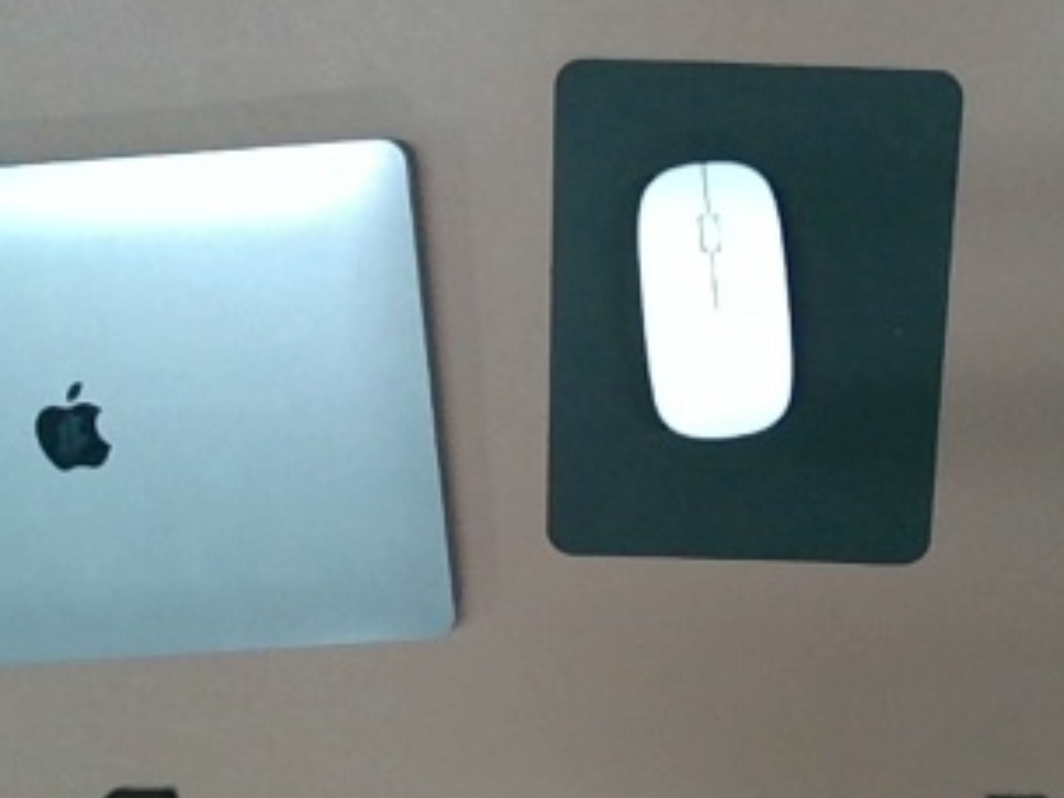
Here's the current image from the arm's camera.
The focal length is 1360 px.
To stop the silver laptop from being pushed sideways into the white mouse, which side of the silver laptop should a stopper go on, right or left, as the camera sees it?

right

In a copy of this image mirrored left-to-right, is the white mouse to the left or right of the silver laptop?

left

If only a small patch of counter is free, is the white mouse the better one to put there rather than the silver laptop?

yes

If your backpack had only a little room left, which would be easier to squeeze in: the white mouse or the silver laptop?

the white mouse

